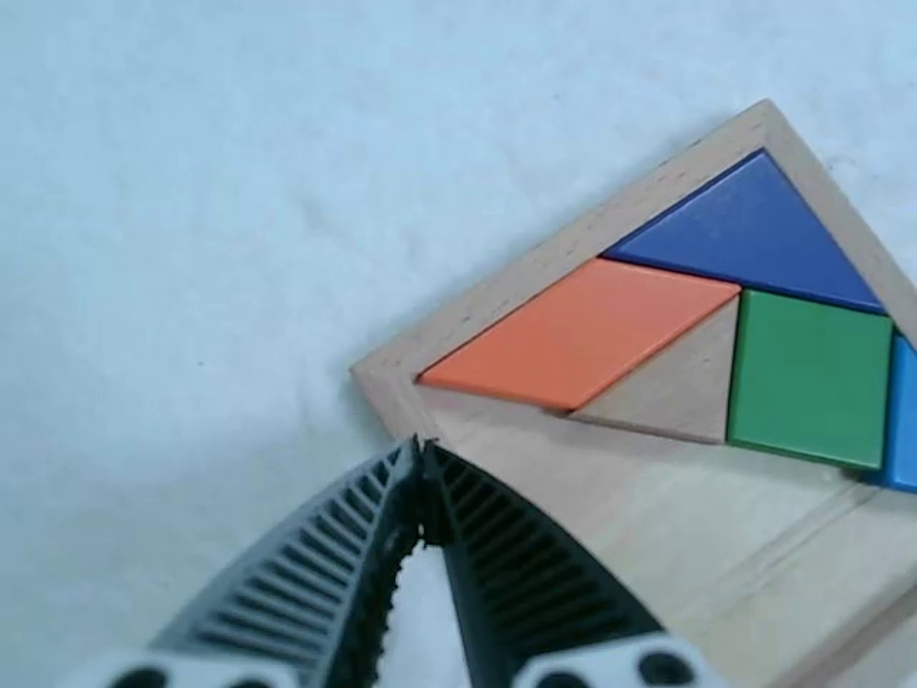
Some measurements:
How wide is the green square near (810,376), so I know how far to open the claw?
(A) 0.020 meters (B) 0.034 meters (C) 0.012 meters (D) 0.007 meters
B
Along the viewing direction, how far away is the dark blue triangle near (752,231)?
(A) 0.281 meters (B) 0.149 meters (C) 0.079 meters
B
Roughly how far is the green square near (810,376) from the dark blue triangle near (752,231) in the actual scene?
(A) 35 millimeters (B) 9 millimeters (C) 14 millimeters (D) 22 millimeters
A
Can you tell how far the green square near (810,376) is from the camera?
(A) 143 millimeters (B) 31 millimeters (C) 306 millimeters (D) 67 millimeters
A
